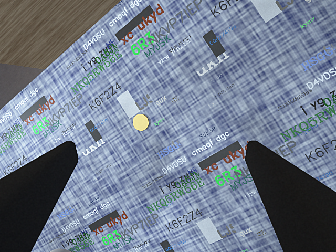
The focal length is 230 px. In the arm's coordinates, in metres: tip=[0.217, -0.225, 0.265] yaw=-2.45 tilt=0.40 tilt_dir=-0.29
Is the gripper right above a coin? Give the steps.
Coin: at (140, 122)
Going straight down, the gripper lands at: (196, 120)
Gap right in the picture ≈ -0.078 m
Gap up in the picture ≈ -0.004 m
Picture right, in the arm's axes = (cos(yaw), sin(yaw)) = (cos(-2.45), sin(-2.45)) = (-0.770, -0.638)
Picture up, in the arm's axes = (-sin(yaw), cos(yaw)) = (0.638, -0.770)
Move = gap right * picture right + gap up * picture up = -0.078 * (-0.770, -0.638) + (-0.004) * (0.638, -0.770) = (0.058, 0.053) m
Goal = tip + move = (0.217, -0.225) + (0.058, 0.053) = (0.275, -0.172) m
Length of the move = sqrt(0.058^2 + 0.053^2) = 0.079 m
Lined up (within 0.02 m)? 0.079 >= 0.02, so no
